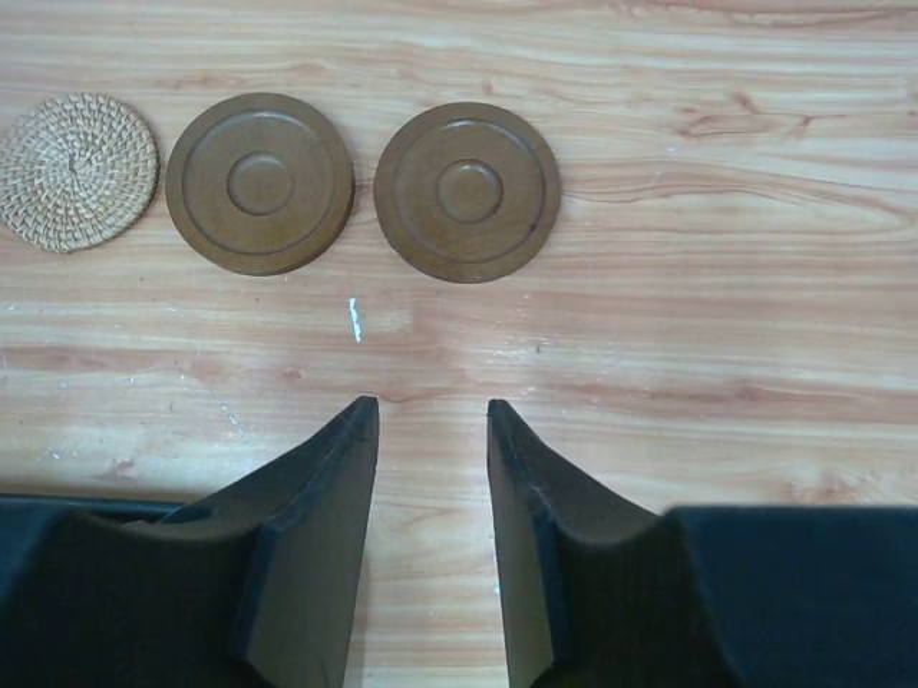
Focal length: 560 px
The following dark coaster at (x=260, y=172) is roughly eleven centimetres across.
The range from the camera to the following dark coaster at (x=260, y=172) is thirty-three centimetres.
